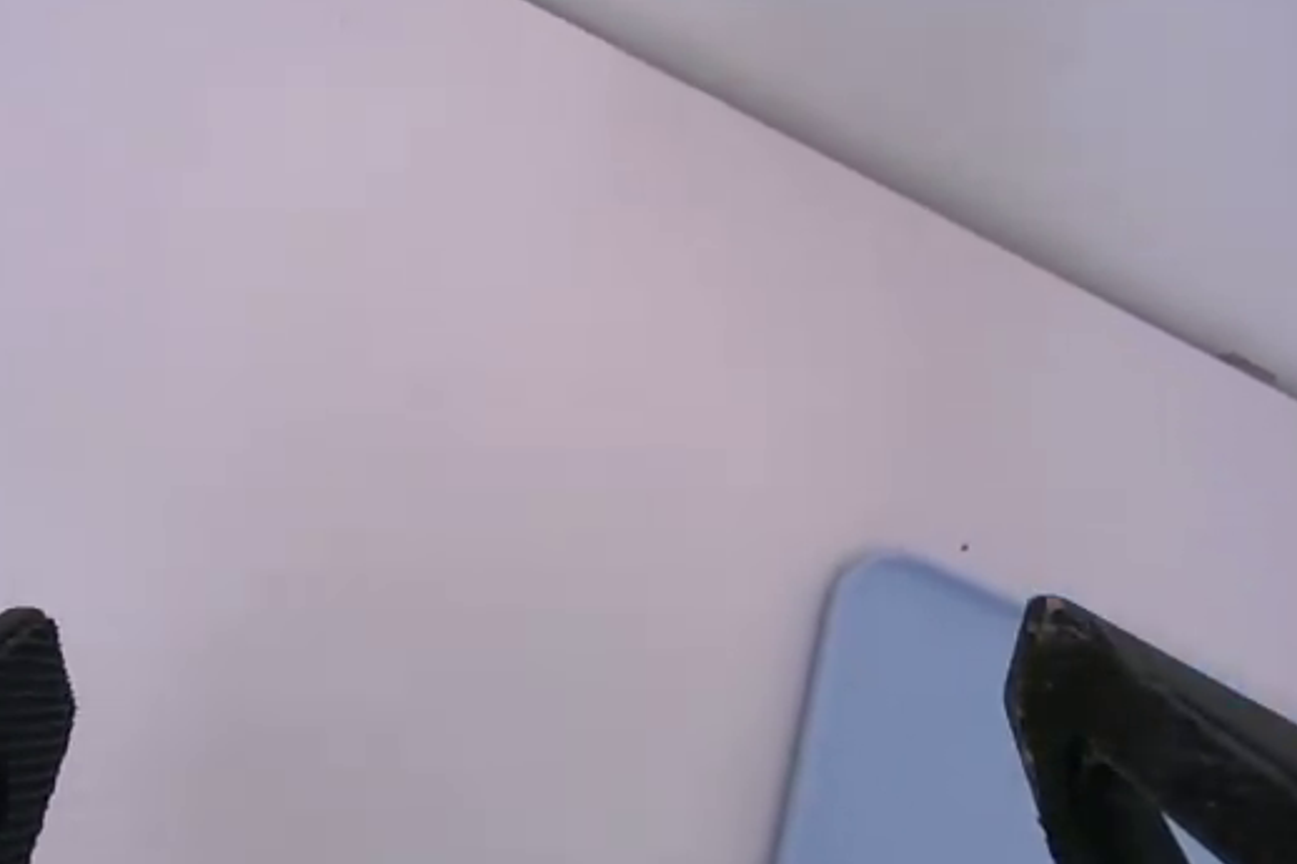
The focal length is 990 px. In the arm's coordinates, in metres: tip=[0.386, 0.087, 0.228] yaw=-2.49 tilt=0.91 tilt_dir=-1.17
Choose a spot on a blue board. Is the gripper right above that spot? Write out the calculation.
Blue board: pixel (907, 795)
Spot straight below the gripper: (307, 712)
Offset right in the image ≈ 0.230 m
Offset up in the image ≈ -0.031 m
Image right, in the arm's axes = (cos(yaw), sin(yaw)) = (cos(-2.49), sin(-2.49)) = (-0.795, -0.606)
Image up, in the arm's axes = (-sin(yaw), cos(yaw)) = (0.606, -0.795)
Move = offset right * image right + offset up * image up = 0.230 * (-0.795, -0.606) + (-0.031) * (0.606, -0.795) = (-0.202, -0.115) m
New position = tip + move = (0.386, 0.087) + (-0.202, -0.115) = (0.184, -0.028) m
Distance to move = sqrt((-0.202)^2 + (-0.115)^2) = 0.232 m
Lined up (within 0.02 m)? 0.232 >= 0.02, so no
